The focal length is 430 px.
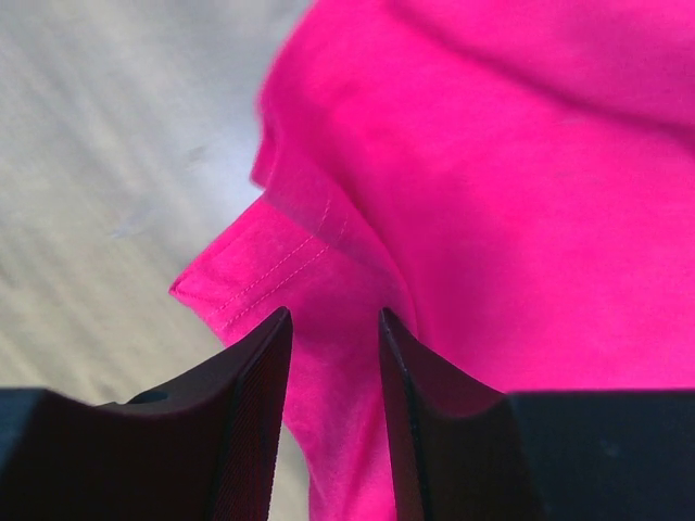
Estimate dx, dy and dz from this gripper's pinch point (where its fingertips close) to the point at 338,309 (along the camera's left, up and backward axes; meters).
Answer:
(-0.002, 0.003, -0.002)

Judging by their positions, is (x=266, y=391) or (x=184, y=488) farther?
(x=266, y=391)

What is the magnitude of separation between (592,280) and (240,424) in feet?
0.389

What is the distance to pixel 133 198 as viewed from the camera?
0.161 m

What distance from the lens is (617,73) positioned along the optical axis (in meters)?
0.121

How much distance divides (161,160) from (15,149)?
62 millimetres

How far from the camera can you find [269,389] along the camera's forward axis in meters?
0.111

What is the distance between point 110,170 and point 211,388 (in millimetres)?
118

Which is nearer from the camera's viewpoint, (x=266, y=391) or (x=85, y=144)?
(x=266, y=391)

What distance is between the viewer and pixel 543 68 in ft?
0.408

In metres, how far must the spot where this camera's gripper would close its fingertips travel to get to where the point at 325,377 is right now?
0.025

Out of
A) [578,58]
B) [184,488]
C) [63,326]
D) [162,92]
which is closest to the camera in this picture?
[184,488]

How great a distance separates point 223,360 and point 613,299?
0.406ft

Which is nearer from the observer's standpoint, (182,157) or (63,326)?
(182,157)

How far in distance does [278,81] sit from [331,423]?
0.124m

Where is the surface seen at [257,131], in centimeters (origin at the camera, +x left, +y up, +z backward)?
(3.2, 4.7, -14.7)

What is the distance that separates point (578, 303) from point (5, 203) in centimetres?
22.1

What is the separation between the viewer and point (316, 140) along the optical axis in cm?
14.1

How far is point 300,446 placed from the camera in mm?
167

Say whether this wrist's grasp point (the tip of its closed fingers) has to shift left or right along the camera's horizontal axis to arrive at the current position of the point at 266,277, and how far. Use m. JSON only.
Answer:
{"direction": "left", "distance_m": 0.024}

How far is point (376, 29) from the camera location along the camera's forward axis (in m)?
0.131

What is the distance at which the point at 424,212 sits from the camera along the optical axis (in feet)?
0.465

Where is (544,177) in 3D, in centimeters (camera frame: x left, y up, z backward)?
(-6.1, 2.8, -13.4)

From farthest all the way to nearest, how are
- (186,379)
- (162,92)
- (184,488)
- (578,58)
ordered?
1. (162,92)
2. (578,58)
3. (186,379)
4. (184,488)

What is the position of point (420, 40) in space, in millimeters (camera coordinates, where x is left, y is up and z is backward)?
(-22, 69, -129)

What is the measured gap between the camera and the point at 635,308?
5.46 inches

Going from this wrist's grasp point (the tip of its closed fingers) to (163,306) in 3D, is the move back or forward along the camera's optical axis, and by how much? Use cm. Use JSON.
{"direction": "forward", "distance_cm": 2.0}
